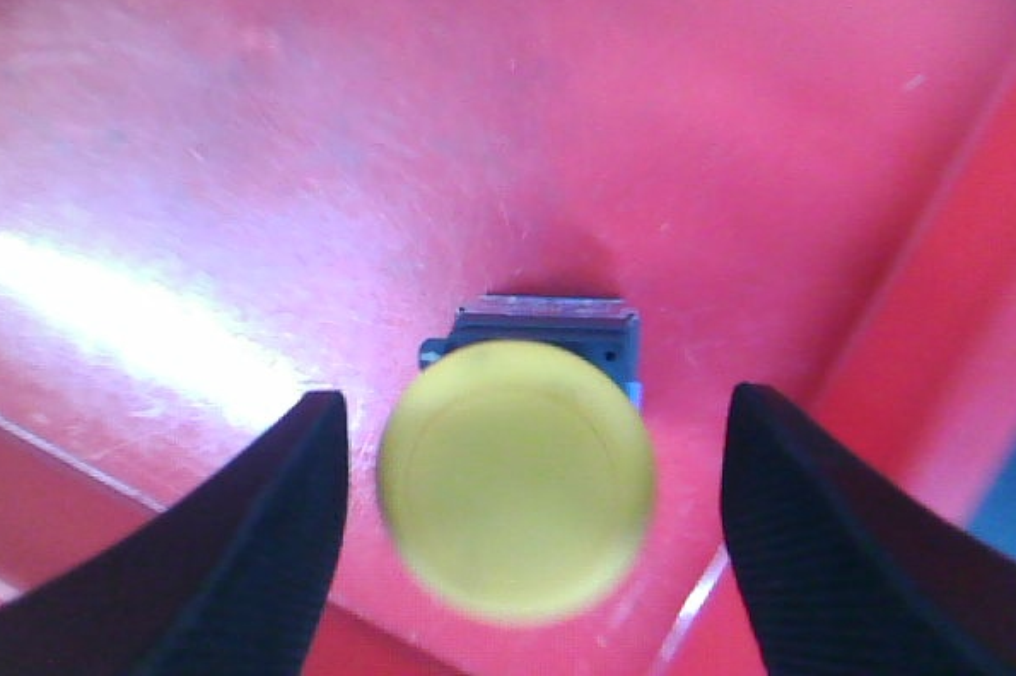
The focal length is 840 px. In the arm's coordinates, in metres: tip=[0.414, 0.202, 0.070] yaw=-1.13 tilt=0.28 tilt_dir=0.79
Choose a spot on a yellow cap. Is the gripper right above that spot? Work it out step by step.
Yellow cap: pixel (516, 466)
Going straight down, the gripper lands at: (537, 450)
Gap right in the picture ≈ -0.002 m
Gap up in the picture ≈ 0.000 m
Picture right, in the arm's axes = (cos(yaw), sin(yaw)) = (cos(-1.13), sin(-1.13)) = (0.427, -0.904)
Picture up, in the arm's axes = (-sin(yaw), cos(yaw)) = (0.904, 0.427)
Move = gap right · picture right + gap up · picture up = -0.002 · (0.427, -0.904) + 0.000 · (0.904, 0.427) = (-0.001, 0.002) m
New position = tip + move = (0.414, 0.202) + (-0.001, 0.002) = (0.413, 0.204) m
Distance to move = √((-0.001)² + 0.002²) = 0.002 m
Lined up (within 0.02 m)? 0.002 < 0.02, so yes
